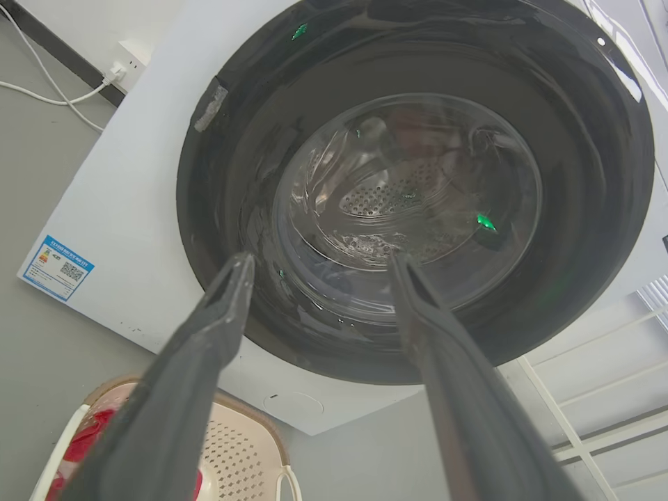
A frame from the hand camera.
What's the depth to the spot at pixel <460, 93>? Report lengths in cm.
~30.8 centimetres
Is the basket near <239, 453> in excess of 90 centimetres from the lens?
no
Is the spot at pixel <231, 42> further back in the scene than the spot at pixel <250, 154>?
no
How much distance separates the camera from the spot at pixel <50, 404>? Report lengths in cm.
~44.6 centimetres
